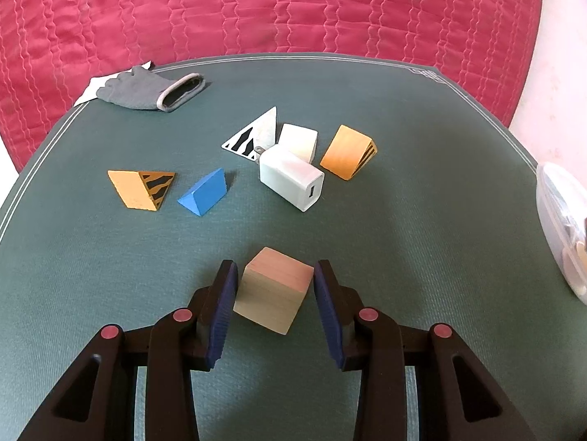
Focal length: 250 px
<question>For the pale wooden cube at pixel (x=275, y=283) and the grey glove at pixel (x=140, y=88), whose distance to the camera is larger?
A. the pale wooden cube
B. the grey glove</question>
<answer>B.</answer>
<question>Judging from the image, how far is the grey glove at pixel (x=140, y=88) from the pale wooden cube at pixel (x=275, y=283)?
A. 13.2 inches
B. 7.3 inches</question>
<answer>A.</answer>
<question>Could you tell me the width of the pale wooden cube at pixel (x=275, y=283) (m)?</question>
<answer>0.029 meters.</answer>
